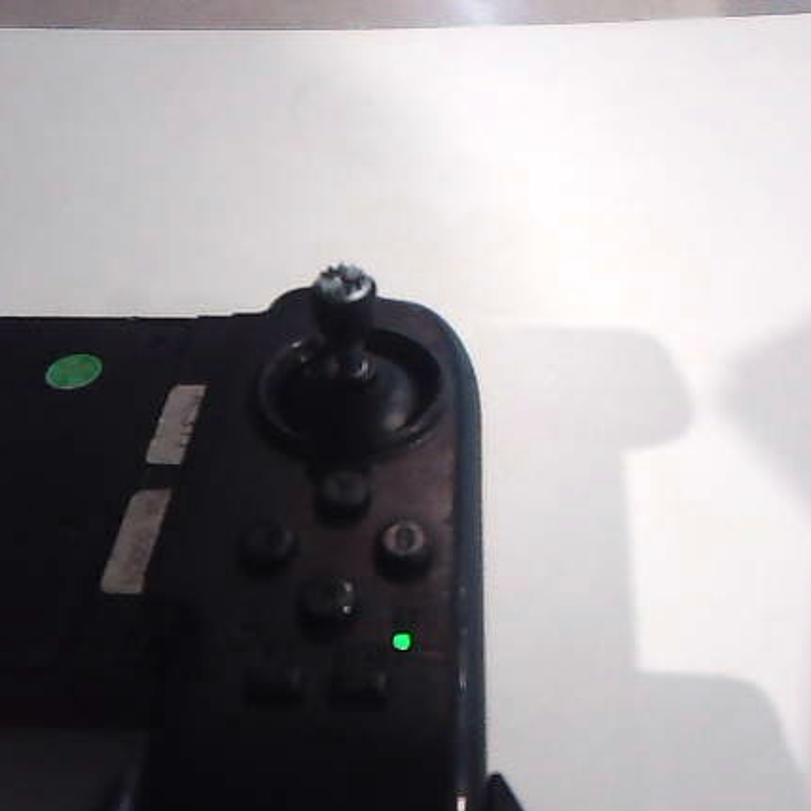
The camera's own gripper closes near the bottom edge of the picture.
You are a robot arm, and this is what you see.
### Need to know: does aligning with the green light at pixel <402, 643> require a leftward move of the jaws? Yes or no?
No

